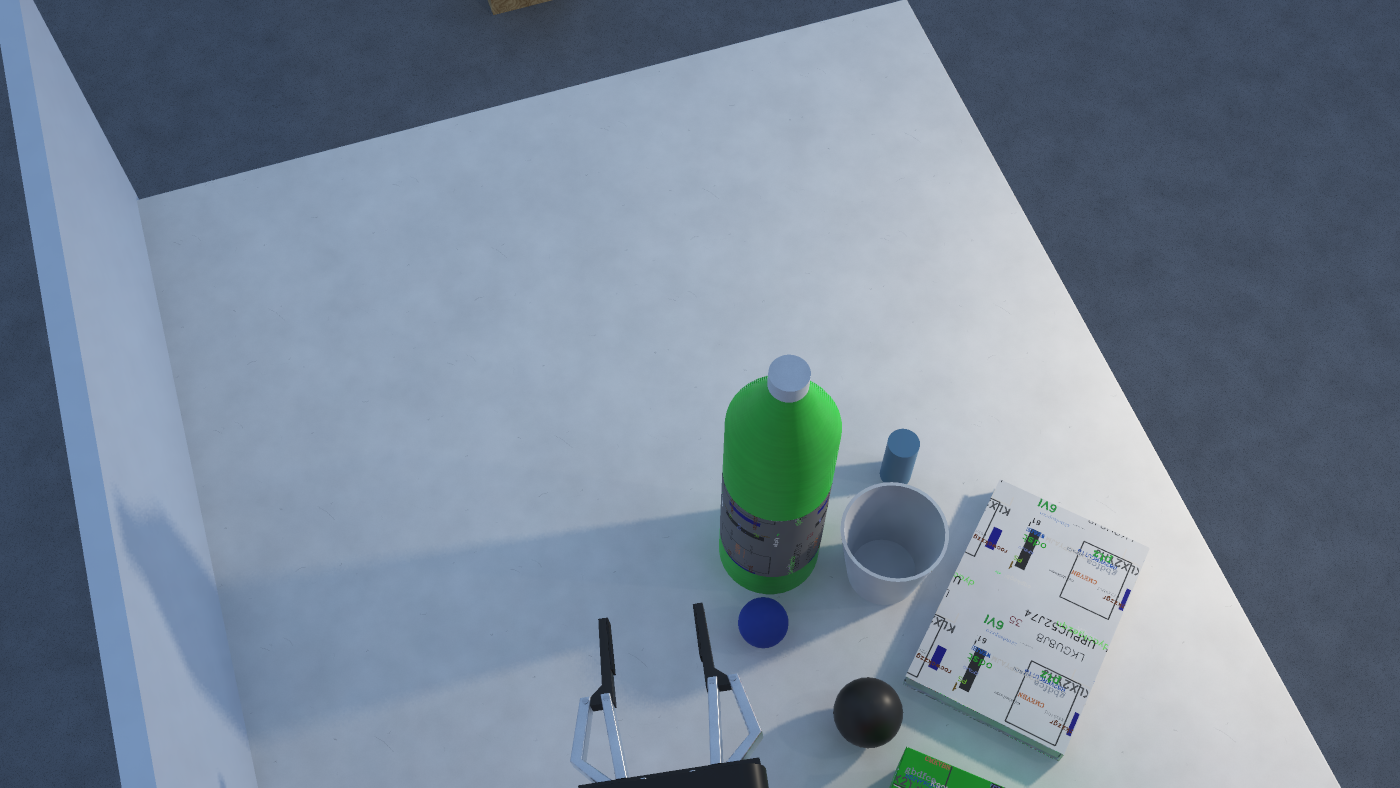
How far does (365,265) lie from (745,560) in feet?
1.634

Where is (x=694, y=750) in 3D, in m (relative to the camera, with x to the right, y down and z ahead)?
(-0.005, 0.294, 1.246)

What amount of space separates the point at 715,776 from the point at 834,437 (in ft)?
0.858

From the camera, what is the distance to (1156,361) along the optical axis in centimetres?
238.4

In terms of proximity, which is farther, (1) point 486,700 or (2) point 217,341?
(2) point 217,341

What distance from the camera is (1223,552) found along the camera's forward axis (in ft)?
7.305

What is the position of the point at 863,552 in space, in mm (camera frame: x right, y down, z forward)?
(144, 139, 1328)

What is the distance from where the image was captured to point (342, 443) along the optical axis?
1381mm

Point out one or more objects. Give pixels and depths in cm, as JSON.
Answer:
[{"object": "bottle", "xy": [777, 477], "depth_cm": 110.9}]

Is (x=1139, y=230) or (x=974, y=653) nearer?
(x=974, y=653)

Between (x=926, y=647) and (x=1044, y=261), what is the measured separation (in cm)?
43.0

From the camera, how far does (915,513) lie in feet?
4.223

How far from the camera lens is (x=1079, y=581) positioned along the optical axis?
1.299m

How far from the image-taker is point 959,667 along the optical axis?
1.261m

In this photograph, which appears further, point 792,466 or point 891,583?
point 891,583

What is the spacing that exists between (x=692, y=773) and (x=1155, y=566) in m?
0.519

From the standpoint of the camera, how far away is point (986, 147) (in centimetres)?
155.1

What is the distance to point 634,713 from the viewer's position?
1.261m
